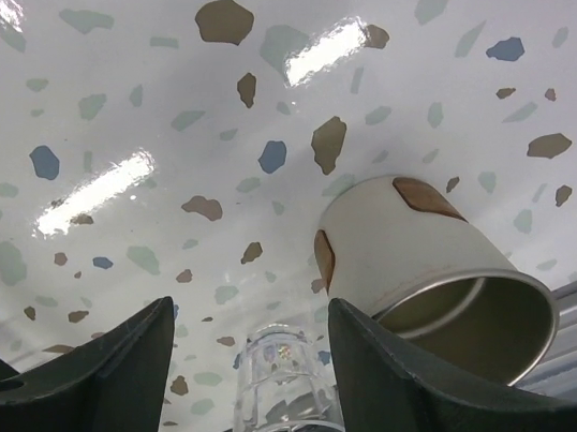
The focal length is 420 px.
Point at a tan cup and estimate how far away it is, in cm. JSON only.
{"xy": [397, 252], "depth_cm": 15.3}
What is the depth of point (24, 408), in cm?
5.3
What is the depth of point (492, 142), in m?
0.195
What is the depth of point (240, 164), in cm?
19.1
